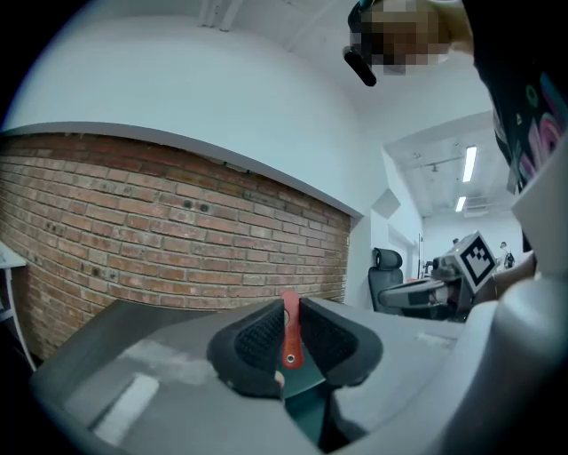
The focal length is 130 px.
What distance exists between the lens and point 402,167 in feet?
6.86

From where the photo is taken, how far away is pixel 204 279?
1.608 feet

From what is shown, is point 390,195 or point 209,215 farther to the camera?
point 390,195

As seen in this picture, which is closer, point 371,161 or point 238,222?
point 238,222

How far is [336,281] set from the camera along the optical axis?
3.053ft

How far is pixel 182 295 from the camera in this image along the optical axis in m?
0.43

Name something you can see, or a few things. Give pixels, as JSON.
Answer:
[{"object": "red utility knife", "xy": [289, 330]}]

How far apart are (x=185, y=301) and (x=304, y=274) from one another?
623mm

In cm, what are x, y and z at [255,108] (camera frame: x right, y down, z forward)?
(-15.8, -60.3, 52.4)

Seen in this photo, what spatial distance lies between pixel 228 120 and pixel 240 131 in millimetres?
73

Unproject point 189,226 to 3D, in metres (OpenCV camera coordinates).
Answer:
(-0.398, -0.015, 0.478)

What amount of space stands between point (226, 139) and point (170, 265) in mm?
546

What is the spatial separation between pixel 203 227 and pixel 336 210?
891 millimetres

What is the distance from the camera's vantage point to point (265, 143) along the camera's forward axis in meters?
0.55

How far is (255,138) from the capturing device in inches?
20.40

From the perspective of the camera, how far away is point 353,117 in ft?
3.73

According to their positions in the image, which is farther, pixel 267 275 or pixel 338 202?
pixel 338 202

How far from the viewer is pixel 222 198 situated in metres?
0.56
